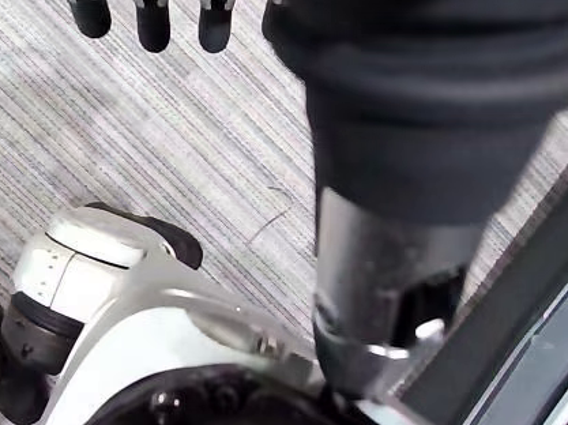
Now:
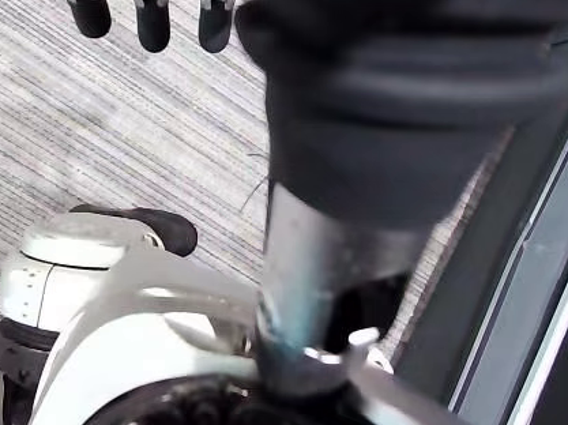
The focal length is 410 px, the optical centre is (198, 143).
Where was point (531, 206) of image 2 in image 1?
[548, 301]
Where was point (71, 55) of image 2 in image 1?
[116, 57]
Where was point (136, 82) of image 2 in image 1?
[173, 95]
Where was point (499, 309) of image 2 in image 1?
[491, 400]
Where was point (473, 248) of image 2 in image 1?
[478, 329]
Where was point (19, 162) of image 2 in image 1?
[47, 150]
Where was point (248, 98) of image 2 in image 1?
[279, 132]
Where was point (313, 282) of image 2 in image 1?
moved
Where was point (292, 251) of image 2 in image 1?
moved
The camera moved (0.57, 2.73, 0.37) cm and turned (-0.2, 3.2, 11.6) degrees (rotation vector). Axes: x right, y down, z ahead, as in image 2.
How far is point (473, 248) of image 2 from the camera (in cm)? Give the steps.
Match in image 1: (478, 329)
Lens distortion: small
With the camera's turn undone = (478, 329) rotated by (0.2, -3.2, -11.6) degrees = (475, 265)
Parallax in y = 265 - 248 = 17 px
Pixels from centre = 265 - 143 = 122 px
Depth = (focal length · move down - pixels from centre · move ahead) / parallax = (410 · 2.73 - 122 · 0.37) / 17 = (1119.3 - 45.14) / 17 = 1074.16 / 17 = 63.2 cm
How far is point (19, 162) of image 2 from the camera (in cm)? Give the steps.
Match in image 1: (47, 150)
Lens distortion: small
With the camera's turn undone = (47, 150) rotated by (0.2, -3.2, -11.6) degrees = (25, 182)
Parallax in y = 182 - 162 = 20 px
Pixels from centre = 182 - 143 = 39 px
Depth = (focal length · move down - pixels from centre · move ahead) / parallax = (410 · 2.73 - 39 · 0.37) / 20 = (1119.3 - 14.43) / 20 = 1104.87 / 20 = 55.2 cm
